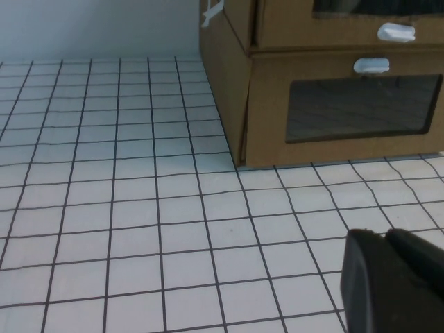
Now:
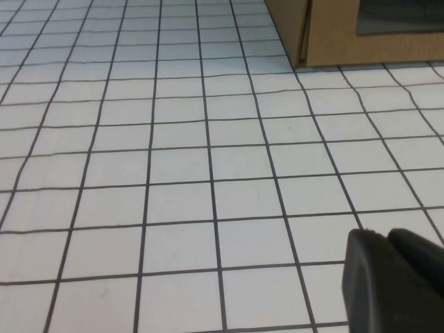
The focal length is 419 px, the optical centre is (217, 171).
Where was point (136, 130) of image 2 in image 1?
[95, 237]
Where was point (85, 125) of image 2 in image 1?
[49, 233]
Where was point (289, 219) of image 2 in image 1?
[228, 327]
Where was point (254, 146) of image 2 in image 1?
[201, 251]
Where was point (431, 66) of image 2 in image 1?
[350, 163]
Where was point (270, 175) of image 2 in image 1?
[213, 281]
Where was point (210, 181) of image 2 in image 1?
[161, 290]
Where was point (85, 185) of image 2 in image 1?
[51, 299]
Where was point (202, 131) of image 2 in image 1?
[155, 237]
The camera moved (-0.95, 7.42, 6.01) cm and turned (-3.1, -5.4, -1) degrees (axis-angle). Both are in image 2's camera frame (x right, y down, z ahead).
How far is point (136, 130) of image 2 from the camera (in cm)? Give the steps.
Match in image 1: (95, 237)
Lens distortion: small
With the camera's turn undone = (95, 237) rotated by (3.1, 5.4, 1) degrees = (137, 211)
Disparity in y = 211 - 130 = 81 px
Pixels from centre = 211 - 171 = 40 px
Depth = (focal length × move down - pixels from centre × move ahead) / disparity = (419 × 7.42 - 40 × 6.01) / 81 = (3108.98 - 240.4) / 81 = 2868.58 / 81 = 35.4 cm
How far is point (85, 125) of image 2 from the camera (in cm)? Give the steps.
Match in image 1: (49, 233)
Lens distortion: small
With the camera's turn undone = (49, 233) rotated by (3.1, 5.4, 1) degrees = (93, 206)
Disparity in y = 206 - 125 = 81 px
Pixels from centre = 206 - 171 = 35 px
Depth = (focal length × move down - pixels from centre × move ahead) / disparity = (419 × 7.42 - 35 × 6.01) / 81 = (3108.98 - 210.35) / 81 = 2898.63 / 81 = 35.8 cm
